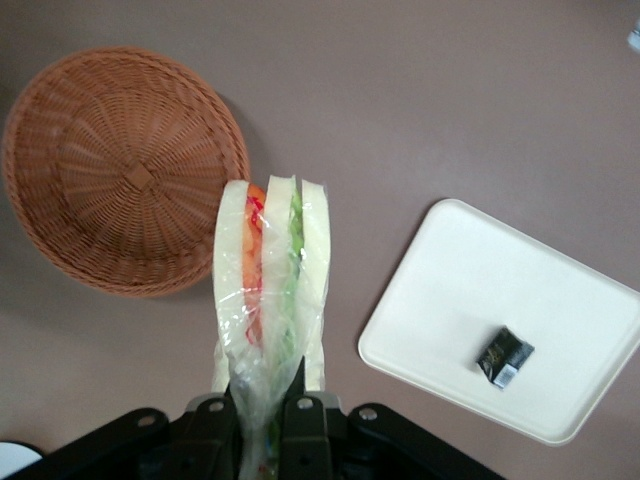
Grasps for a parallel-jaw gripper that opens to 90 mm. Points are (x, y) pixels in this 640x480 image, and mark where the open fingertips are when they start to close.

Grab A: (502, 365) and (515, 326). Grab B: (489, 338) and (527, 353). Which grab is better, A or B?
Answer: B

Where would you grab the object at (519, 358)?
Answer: [[480, 376], [521, 331]]

